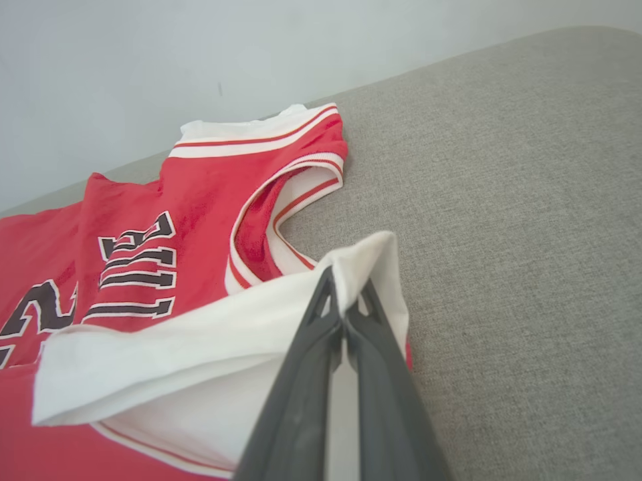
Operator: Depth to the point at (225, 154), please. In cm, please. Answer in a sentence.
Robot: Looking through the camera, the point at (225, 154) is about 27.9 centimeters away.
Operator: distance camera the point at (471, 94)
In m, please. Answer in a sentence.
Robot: The distance from the camera to the point at (471, 94) is 0.267 meters.
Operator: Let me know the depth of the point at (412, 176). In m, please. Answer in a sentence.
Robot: From where the picture was taken, the point at (412, 176) is about 0.213 meters away.
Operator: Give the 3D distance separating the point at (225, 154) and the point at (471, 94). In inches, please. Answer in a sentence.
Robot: Between the point at (225, 154) and the point at (471, 94), the distance is 8.2 inches.
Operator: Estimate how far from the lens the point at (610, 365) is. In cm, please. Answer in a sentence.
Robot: In camera coordinates, the point at (610, 365) has a depth of 10.9 centimeters.
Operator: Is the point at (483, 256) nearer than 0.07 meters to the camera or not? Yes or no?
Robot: No.
